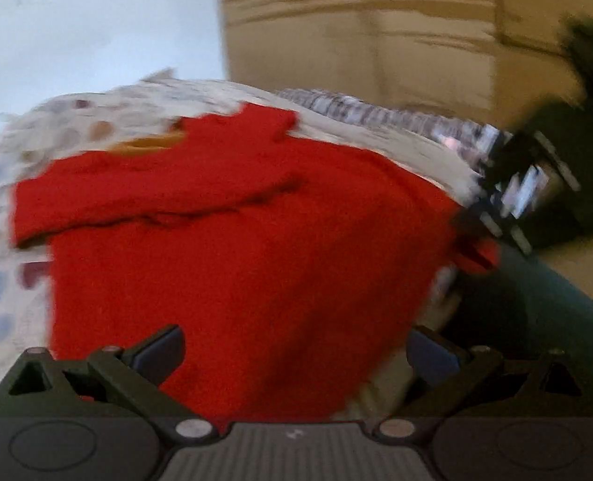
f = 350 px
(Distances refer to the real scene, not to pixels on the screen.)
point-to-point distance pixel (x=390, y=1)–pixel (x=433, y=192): 32.9 inches
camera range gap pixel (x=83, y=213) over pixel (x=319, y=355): 3.9 inches
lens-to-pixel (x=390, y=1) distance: 31.7 inches
